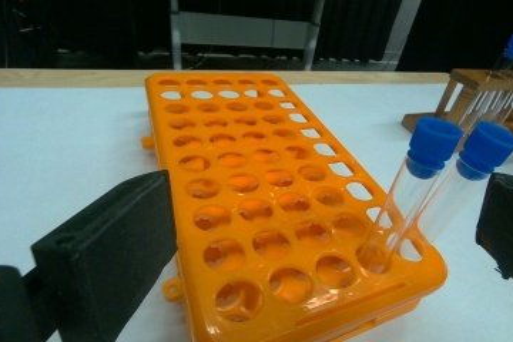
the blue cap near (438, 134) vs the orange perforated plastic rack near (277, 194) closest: The blue cap.
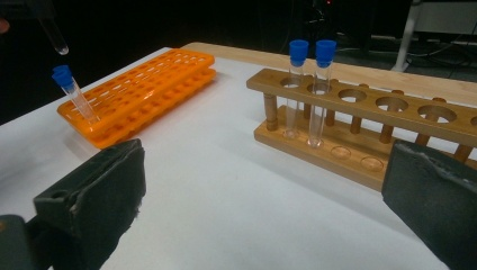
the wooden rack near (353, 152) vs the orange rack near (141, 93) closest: The wooden rack.
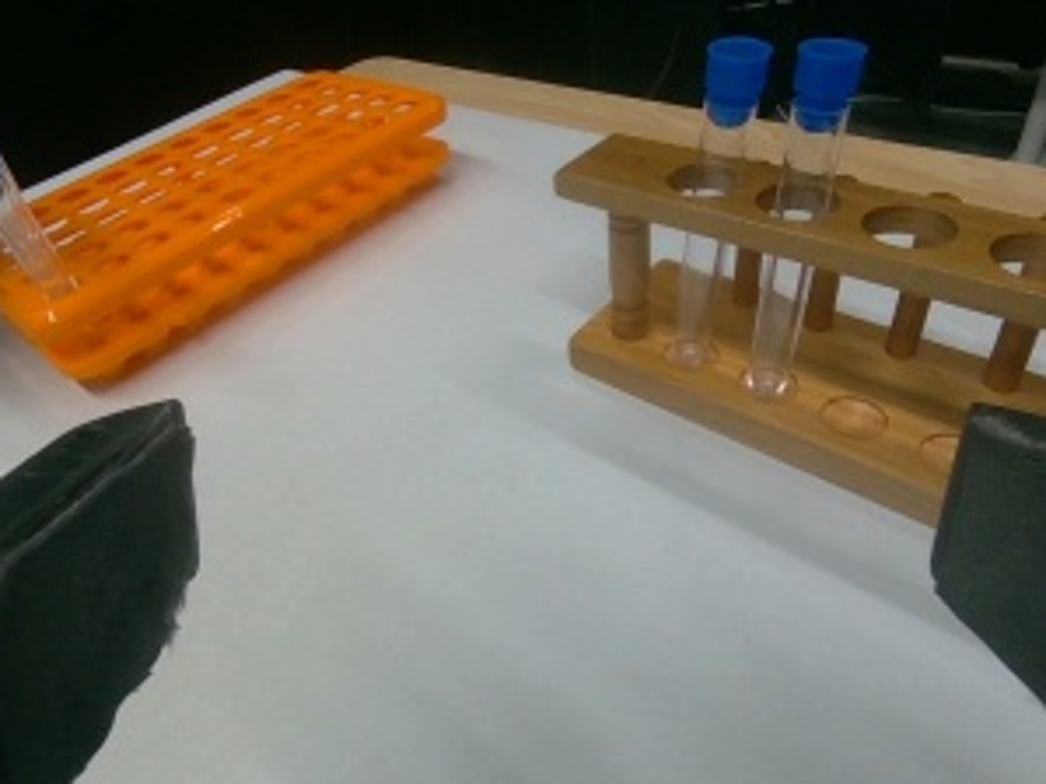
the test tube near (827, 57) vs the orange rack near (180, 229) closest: The test tube.
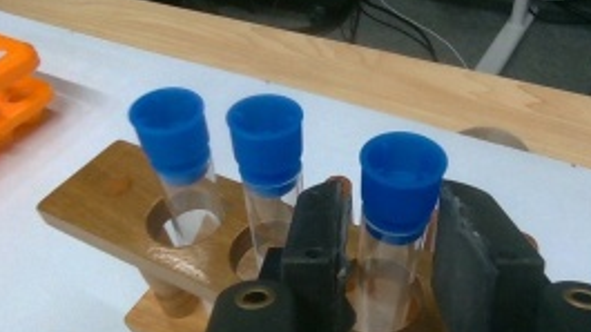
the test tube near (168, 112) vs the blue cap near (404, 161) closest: The blue cap.
